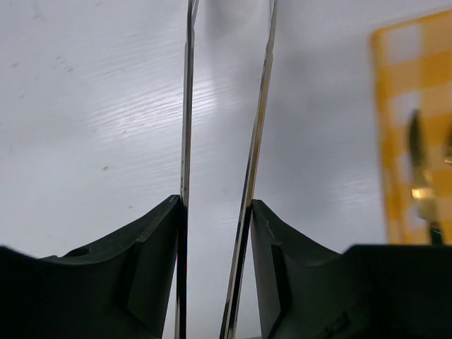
The straight-line distance between the gripper tips and the knife located at (422, 192) is 21.4 cm.
